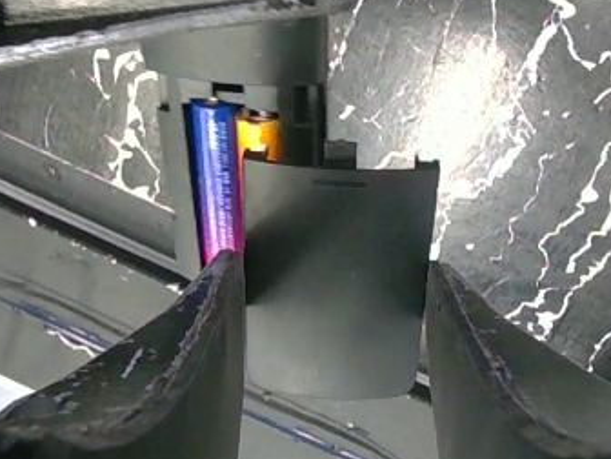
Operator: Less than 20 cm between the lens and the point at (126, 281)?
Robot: Nope.
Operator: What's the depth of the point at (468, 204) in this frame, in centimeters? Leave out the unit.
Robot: 32.7
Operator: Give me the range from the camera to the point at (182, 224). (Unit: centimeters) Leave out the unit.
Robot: 16.6
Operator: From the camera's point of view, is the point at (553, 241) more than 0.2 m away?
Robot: Yep.
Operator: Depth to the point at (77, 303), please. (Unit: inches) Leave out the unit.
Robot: 16.5
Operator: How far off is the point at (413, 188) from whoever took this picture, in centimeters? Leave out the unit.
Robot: 13.5
